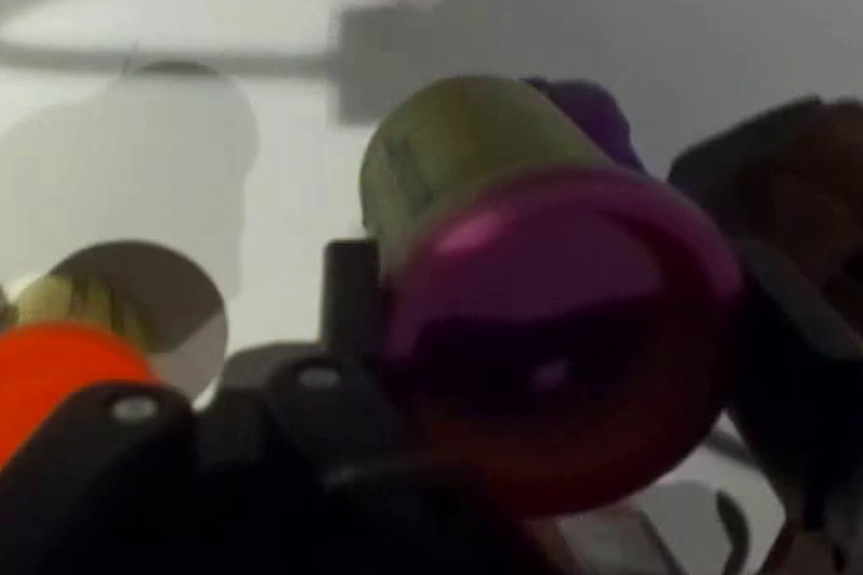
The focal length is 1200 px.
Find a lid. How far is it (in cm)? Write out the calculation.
Pixel: (566, 338)
Endpoints: (488, 193), (656, 477)
Apparent size = √((656 − 488)² + (477 − 193)²) = 330 px
Actual size ≈ 4.3 cm
Distance = focal length × actual size / apparent size = 1200 × 4.3 / 330 = 15.6 cm
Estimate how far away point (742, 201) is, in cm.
32.0
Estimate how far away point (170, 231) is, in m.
0.311
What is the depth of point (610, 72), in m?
0.311
